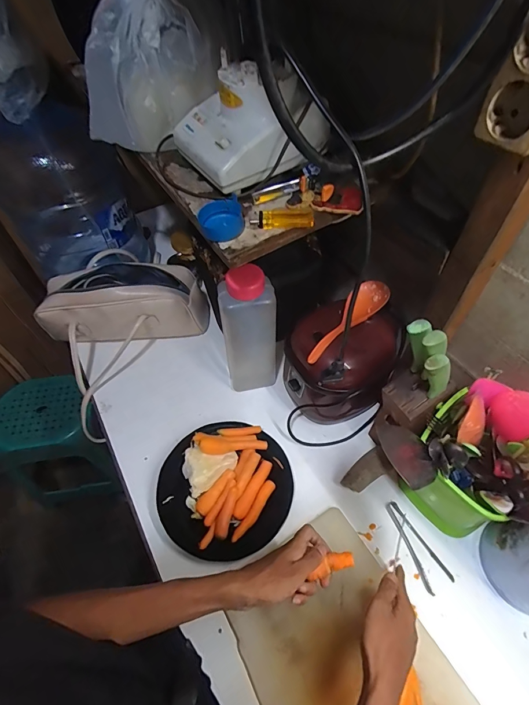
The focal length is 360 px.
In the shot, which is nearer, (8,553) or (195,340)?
(195,340)

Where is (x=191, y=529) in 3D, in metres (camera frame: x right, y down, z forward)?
(-0.120, 0.291, 0.588)

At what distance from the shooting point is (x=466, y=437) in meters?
0.462

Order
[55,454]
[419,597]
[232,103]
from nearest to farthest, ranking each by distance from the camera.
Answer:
[232,103] < [419,597] < [55,454]

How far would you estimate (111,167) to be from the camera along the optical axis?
72.5 centimetres

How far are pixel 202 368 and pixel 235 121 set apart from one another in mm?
493

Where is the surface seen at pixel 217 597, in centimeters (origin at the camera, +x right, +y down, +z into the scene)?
(-5.1, 27.0, 39.5)

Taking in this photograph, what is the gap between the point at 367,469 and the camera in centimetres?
61.1

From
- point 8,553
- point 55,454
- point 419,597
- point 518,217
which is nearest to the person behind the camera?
point 518,217

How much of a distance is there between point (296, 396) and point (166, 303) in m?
0.338

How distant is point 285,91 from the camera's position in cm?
44.4

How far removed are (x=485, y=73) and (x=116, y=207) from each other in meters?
0.758

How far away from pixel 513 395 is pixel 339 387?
0.240 m

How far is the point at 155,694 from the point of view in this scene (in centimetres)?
32.9

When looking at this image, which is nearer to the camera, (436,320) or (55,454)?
(436,320)

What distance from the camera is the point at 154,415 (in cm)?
75.3

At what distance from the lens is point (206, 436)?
25.40 inches

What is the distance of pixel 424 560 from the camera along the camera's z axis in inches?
22.17

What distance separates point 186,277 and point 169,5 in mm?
435

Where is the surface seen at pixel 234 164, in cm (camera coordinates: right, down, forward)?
(-3.9, -23.9, 45.4)

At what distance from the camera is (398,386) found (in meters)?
0.538

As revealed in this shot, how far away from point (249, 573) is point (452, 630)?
1.110 feet
